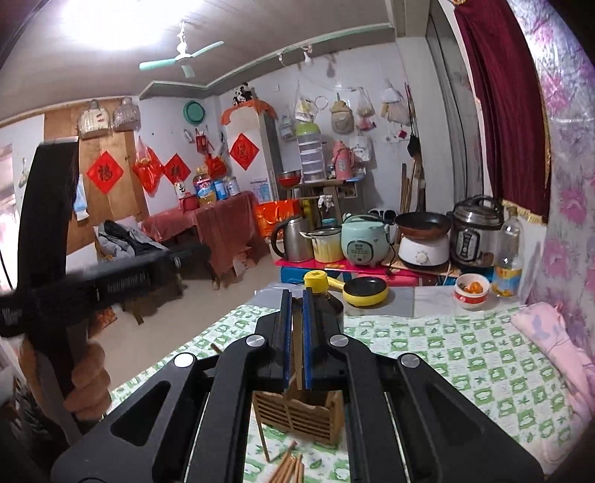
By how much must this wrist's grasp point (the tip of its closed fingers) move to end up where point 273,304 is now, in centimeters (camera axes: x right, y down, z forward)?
(-8.8, 19.8, 65.2)

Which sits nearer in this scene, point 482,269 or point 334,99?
point 482,269

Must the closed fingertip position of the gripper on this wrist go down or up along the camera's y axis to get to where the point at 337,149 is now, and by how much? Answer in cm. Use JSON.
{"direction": "up", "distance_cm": 87.0}

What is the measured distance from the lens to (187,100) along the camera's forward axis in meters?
2.448

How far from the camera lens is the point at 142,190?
6.744 ft

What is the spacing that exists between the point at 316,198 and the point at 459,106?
1760 mm

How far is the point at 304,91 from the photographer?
224.4 centimetres

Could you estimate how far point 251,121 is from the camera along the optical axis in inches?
90.23

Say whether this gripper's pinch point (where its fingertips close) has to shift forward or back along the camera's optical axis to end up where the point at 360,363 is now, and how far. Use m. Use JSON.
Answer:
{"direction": "back", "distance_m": 0.064}

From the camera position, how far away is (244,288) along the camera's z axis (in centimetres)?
195.4

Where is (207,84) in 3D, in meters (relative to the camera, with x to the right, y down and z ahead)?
(-1.152, -1.970, 2.279)

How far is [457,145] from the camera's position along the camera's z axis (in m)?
1.638

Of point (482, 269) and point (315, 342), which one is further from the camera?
point (482, 269)

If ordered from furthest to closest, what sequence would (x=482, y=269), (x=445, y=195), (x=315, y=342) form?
(x=445, y=195) → (x=482, y=269) → (x=315, y=342)

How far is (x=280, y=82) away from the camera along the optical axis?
90.76 inches

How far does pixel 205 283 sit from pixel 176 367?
7.593ft

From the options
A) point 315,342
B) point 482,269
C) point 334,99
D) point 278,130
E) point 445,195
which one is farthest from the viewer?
point 278,130

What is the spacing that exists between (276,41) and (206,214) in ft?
5.972

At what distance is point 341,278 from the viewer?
948 millimetres

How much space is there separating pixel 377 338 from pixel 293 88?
2690mm

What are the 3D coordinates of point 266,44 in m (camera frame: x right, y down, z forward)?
(-0.307, -1.922, 1.656)

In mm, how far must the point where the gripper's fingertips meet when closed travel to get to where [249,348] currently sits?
59

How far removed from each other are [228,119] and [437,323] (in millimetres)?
2793

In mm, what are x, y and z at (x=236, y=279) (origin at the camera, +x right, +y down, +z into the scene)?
(-590, 402, 2137)

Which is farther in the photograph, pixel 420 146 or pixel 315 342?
pixel 420 146

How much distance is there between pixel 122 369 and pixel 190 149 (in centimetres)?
261.3

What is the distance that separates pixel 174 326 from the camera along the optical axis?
1495 millimetres
